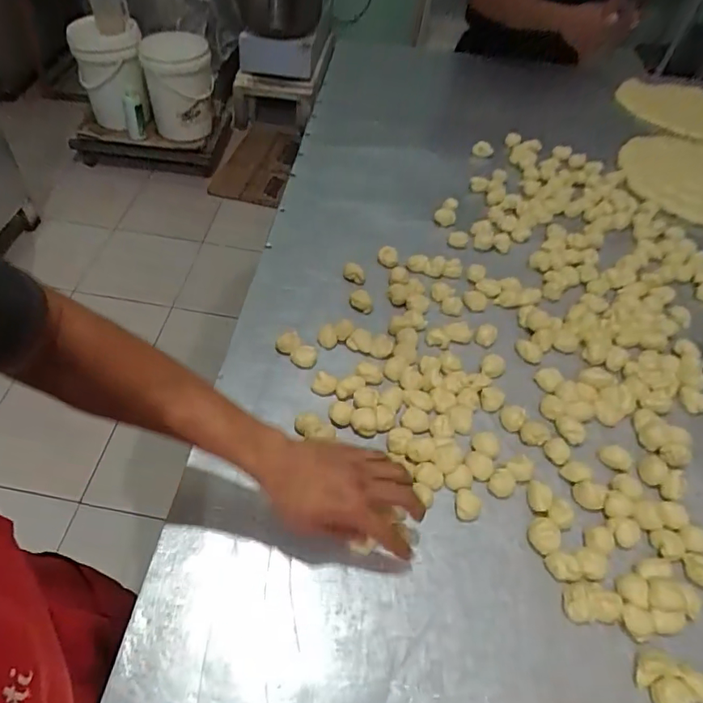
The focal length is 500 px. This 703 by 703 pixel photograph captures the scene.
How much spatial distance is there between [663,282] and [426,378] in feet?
1.617

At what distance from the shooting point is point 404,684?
1.582 ft

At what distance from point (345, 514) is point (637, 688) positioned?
328mm

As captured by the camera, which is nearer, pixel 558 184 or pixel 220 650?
pixel 220 650

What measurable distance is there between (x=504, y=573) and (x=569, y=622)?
0.247ft

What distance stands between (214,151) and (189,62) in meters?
0.430

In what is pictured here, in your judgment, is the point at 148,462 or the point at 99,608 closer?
the point at 99,608

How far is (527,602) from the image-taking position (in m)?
0.547

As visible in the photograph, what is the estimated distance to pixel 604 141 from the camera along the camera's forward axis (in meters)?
1.317

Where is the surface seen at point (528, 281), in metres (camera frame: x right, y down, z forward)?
(0.289, -0.115, 0.880)

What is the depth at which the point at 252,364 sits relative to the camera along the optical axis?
687 mm

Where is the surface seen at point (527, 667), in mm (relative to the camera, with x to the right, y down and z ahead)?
(170, 313, 507)

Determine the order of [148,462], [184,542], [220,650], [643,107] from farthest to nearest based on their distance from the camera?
1. [643,107]
2. [148,462]
3. [184,542]
4. [220,650]

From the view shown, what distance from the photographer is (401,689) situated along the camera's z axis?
1.569ft

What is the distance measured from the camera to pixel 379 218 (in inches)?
36.70

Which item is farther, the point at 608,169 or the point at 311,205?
the point at 608,169

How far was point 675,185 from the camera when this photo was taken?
1.090m

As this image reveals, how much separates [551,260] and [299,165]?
0.547 metres

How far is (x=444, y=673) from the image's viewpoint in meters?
0.493

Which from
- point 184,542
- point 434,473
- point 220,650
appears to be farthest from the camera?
point 434,473

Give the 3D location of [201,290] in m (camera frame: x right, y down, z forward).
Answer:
(-0.588, -0.235, 1.911)

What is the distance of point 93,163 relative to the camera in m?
2.438

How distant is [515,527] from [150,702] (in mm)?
423
